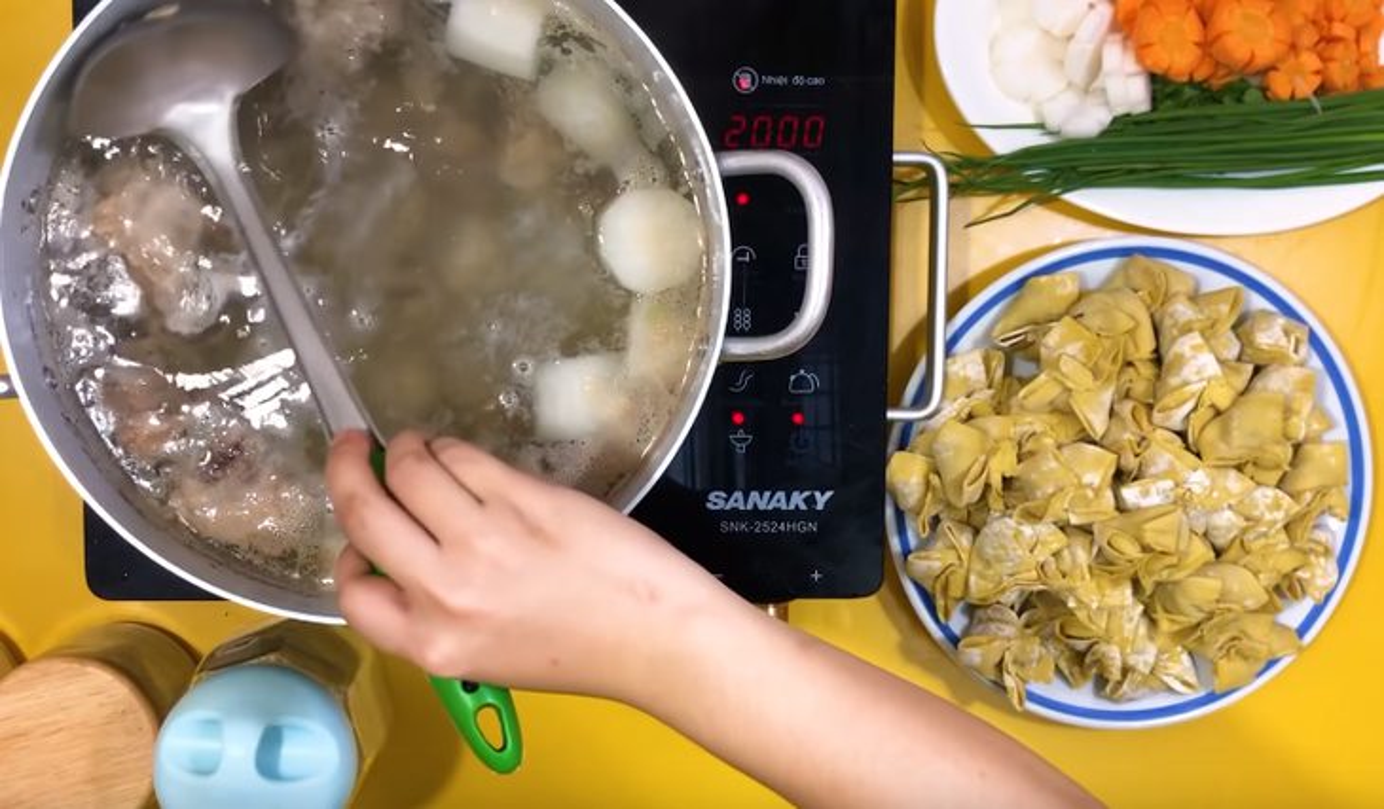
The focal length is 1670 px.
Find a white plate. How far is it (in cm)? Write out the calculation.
Location: (1329, 400)
Edge pixels: (1102, 726), (1208, 249)
Size in the image = √((1208 - 1102)² + (726 - 249)²) = 489 px
True size ≈ 23.0 cm
Distance = focal length × true size / size in the image = 1670 × 23.0 / 489 = 78.5 cm
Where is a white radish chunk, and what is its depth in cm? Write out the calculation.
Location: (651, 239)
Edge pixels: (601, 213), (700, 268)
Size in the image = √((700 - 601)² + (268 - 213)²) = 113 px
True size ≈ 4.2 cm
Distance = focal length × true size / size in the image = 1670 × 4.2 / 113 = 62.1 cm
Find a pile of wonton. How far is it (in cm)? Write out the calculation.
Location: (1127, 487)
Edge pixels: (941, 616), (1305, 355)
Size in the image = √((1305 - 941)² + (616 - 355)²) = 448 px
True size ≈ 20.4 cm
Distance = focal length × true size / size in the image = 1670 × 20.4 / 448 = 76.0 cm
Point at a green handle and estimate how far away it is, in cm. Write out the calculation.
Location: (476, 701)
Edge pixels: (370, 451), (507, 773)
Size in the image = √((507 - 370)² + (773 - 451)²) = 350 px
True size ≈ 11.8 cm
Distance = focal length × true size / size in the image = 1670 × 11.8 / 350 = 56.3 cm
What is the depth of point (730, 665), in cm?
54.7
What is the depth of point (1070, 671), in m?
0.79
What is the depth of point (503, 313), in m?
0.64
